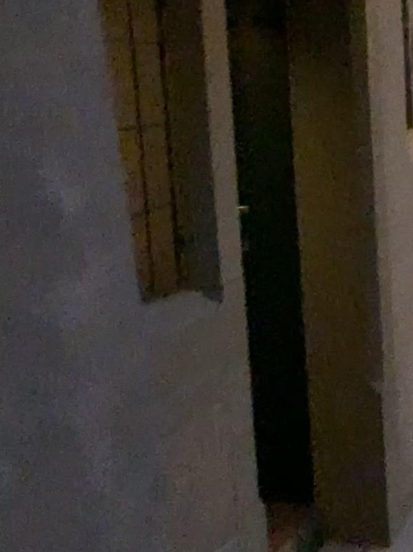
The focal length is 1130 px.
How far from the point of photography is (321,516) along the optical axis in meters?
4.38

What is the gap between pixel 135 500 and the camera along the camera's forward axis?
1.69 meters

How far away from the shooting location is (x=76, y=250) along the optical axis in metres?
1.54

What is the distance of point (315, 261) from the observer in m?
4.24

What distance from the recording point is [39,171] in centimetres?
148

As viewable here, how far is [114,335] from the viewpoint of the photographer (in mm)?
1632

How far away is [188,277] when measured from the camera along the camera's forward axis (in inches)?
112

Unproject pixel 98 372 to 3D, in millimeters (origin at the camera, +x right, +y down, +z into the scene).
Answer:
(-150, 134, 1579)

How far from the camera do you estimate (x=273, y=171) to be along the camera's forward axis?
432 centimetres

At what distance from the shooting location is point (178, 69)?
282 centimetres
